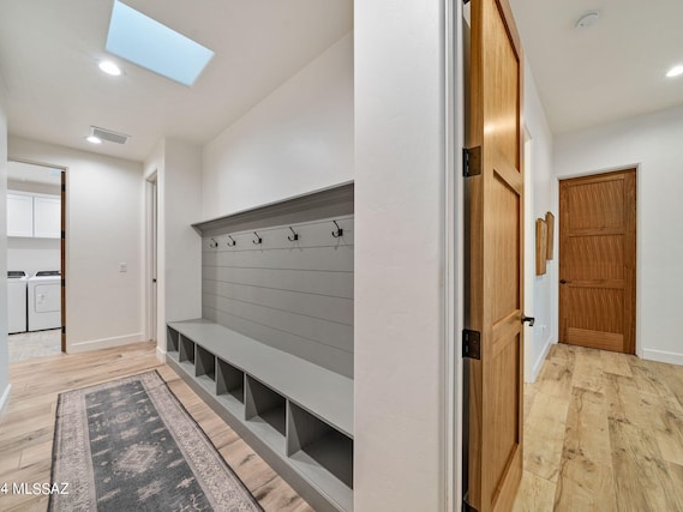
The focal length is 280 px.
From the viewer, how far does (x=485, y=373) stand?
96 centimetres

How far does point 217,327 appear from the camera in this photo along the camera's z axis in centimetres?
316

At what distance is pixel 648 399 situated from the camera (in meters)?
2.27

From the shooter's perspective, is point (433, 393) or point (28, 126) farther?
point (28, 126)

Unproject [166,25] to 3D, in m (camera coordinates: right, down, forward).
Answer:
(-1.15, -1.51, 1.86)

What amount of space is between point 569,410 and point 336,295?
6.78 ft

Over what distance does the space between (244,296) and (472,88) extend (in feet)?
8.65

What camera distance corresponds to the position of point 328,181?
204 cm

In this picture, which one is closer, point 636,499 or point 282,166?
point 636,499

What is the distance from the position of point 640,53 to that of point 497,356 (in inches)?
112

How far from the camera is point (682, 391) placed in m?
2.39

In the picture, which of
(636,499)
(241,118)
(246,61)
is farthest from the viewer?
(241,118)

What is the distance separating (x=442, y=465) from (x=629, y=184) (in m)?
4.29

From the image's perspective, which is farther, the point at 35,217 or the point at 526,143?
the point at 35,217

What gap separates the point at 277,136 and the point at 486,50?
1915mm

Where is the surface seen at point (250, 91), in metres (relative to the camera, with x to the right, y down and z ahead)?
(-0.83, -1.49, 2.56)

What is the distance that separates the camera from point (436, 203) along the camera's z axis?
893mm

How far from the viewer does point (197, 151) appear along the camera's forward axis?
12.2 ft

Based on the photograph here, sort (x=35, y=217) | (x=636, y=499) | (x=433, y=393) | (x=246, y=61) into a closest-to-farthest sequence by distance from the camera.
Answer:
1. (x=433, y=393)
2. (x=636, y=499)
3. (x=246, y=61)
4. (x=35, y=217)

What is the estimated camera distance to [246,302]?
2.87m

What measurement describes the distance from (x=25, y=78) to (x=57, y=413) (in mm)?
2739

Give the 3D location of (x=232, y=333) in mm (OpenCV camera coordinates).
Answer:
(-1132, 809, 2929)

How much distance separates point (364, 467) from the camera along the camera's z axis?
1.12m
